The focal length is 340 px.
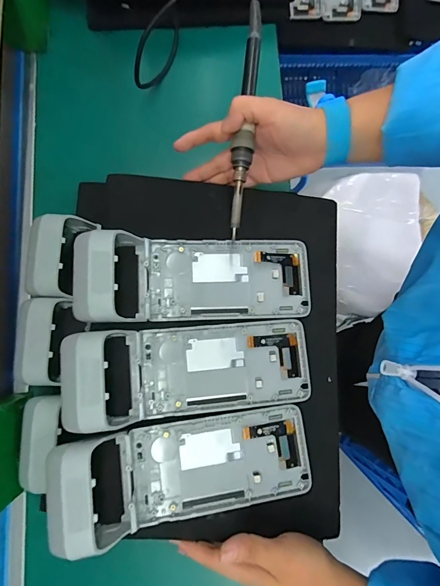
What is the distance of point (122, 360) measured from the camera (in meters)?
0.339

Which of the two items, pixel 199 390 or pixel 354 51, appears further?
pixel 354 51

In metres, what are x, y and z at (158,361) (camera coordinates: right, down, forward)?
(-0.058, 0.065, 0.325)

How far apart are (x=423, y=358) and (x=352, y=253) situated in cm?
50.7

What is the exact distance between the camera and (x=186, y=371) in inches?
12.86

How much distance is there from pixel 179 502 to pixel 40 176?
374 mm

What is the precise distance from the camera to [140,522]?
11.46 inches

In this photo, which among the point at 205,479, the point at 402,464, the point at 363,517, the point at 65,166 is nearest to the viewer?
the point at 402,464

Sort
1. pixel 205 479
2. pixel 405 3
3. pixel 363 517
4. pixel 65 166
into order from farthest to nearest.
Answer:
1. pixel 363 517
2. pixel 405 3
3. pixel 65 166
4. pixel 205 479

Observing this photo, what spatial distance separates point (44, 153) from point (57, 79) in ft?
0.331

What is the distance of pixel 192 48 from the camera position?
440mm

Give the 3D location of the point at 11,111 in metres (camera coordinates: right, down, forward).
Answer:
(-0.258, -0.225, 0.425)

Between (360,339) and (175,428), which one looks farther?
(360,339)

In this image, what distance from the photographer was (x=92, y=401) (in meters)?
0.268

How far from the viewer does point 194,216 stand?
0.350 meters

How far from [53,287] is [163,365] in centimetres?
12.6

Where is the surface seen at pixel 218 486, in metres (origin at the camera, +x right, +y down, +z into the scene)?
(-0.001, 0.175, 0.312)

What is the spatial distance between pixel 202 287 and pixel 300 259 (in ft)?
0.352

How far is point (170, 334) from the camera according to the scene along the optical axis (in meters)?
0.328

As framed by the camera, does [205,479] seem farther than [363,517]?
No

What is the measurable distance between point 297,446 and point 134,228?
26.2 centimetres

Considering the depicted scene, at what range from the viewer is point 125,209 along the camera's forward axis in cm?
34.1

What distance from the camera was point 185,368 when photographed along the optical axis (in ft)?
1.072
